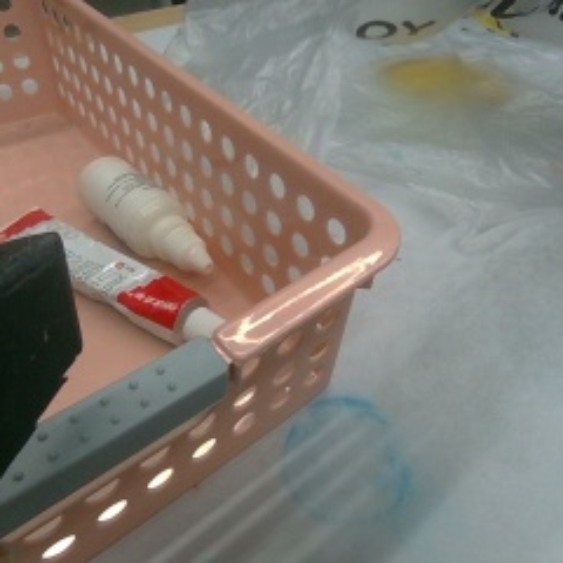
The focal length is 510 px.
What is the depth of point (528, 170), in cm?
32.5
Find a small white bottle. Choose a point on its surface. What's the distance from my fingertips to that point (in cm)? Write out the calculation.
Where the fingertips would meet: pixel (325, 259), depth: about 10.8 cm
Small white bottle: pixel (134, 205), depth: about 22.5 cm
Forward = object depth - fingertip depth = 22.5 - 10.8 = 11.7 cm
Right of the fingertips: about -7.9 cm
Down from the fingertips: about -2.9 cm
Total distance = sqrt(forward^2 + right^2 + down^2) = sqrt(11.7^2 + (-7.9)^2 + (-2.9)^2) = 14.4 cm
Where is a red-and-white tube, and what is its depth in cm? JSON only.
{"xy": [155, 301], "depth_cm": 20.1}
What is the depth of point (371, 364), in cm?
21.0
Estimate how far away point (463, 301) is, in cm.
23.9
